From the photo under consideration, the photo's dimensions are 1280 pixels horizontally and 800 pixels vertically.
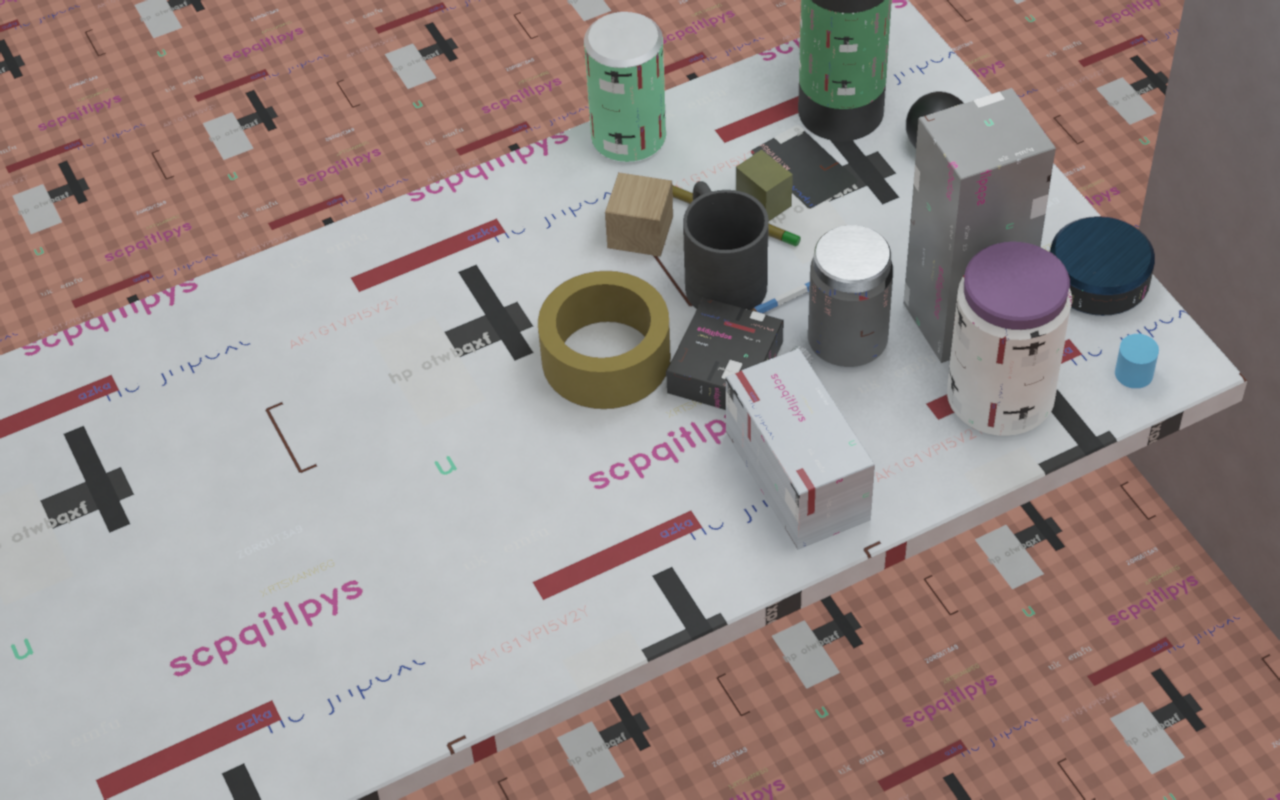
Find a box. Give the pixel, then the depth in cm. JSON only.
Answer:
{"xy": [971, 200], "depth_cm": 171.3}

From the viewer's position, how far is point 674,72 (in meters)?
3.344

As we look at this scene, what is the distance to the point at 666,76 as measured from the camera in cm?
333.9

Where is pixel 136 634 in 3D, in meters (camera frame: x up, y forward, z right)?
(-0.175, 1.728, -0.377)

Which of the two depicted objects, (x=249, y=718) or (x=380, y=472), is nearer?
(x=249, y=718)

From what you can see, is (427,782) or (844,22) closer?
(427,782)

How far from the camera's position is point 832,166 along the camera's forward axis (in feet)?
6.549

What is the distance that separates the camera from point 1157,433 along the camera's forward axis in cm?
183.1

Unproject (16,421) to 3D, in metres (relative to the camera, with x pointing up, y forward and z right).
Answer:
(-0.017, 1.857, -0.501)

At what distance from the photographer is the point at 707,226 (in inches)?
74.79

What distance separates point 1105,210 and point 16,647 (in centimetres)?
185.4

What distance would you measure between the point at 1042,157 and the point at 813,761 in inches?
43.91

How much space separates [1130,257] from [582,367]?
0.457 m

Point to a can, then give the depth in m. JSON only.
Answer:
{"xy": [626, 86], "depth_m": 1.931}

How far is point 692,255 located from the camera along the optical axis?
6.085 ft

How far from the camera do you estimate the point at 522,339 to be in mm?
1891

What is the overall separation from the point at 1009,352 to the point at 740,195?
27.6 centimetres

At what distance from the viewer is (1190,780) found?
102.95 inches
